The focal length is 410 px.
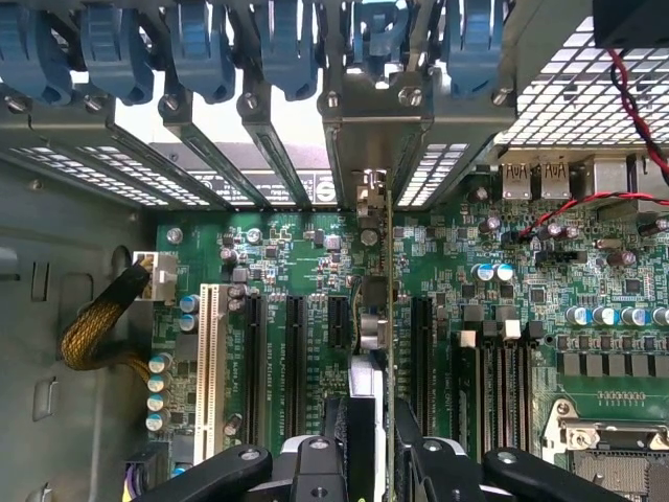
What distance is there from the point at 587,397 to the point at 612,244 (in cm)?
7.6

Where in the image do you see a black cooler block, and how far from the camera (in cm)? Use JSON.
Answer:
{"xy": [375, 292], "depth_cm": 14.3}

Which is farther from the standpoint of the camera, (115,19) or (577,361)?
(577,361)

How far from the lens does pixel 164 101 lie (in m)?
0.103

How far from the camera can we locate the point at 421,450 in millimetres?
104

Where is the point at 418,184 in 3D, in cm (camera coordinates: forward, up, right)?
(15.7, 2.7, 3.2)

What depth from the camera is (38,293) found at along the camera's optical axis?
0.478 feet

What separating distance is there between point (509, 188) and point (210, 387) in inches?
6.63

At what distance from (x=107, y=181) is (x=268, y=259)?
8.2 centimetres

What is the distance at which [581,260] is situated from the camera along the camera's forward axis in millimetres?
201

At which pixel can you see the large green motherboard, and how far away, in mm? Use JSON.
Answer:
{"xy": [585, 303], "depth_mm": 200}

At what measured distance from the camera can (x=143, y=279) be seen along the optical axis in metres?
0.166

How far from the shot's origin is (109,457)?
0.611 ft

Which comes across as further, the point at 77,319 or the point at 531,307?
the point at 531,307

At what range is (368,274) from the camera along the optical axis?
208 millimetres

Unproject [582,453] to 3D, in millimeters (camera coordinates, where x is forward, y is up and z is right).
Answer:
(191, -93, 117)

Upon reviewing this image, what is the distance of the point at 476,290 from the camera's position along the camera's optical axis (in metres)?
0.204

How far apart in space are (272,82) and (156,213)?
145 millimetres
